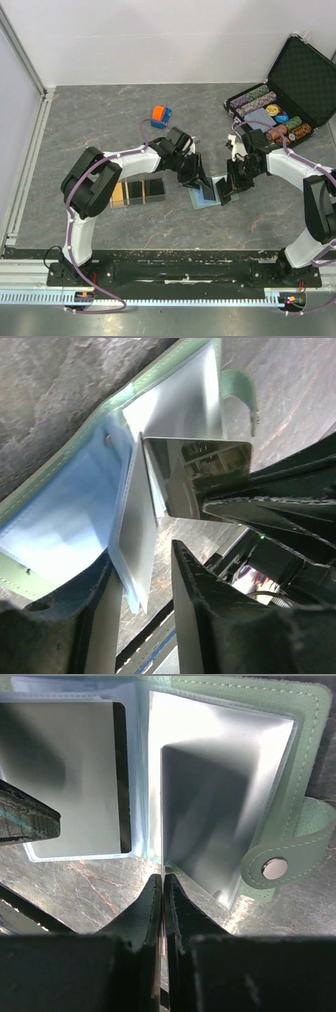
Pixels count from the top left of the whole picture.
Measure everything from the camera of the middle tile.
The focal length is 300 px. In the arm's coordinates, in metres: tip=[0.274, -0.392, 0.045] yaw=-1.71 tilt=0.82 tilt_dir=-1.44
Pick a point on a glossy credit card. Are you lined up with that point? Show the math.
Glossy credit card: pixel (199, 471)
Where the gripper would land if lowered vertically: (139, 539)
Error right in the image ≈ 0.049 m
Error up in the image ≈ 0.017 m
Image right, in the arm's axes = (cos(yaw), sin(yaw)) = (cos(-1.71), sin(-1.71)) = (-0.139, -0.990)
Image up, in the arm's axes = (-sin(yaw), cos(yaw)) = (0.990, -0.139)
Move = error right * image right + error up * image up = 0.049 * (-0.139, -0.990) + 0.017 * (0.990, -0.139) = (0.010, -0.051) m
Goal = tip + move = (0.274, -0.392) + (0.010, -0.051) = (0.284, -0.443) m
Length of the move = sqrt(0.010^2 + (-0.051)^2) = 0.052 m
Lined up (within 0.02 m)? 0.052 >= 0.02, so no
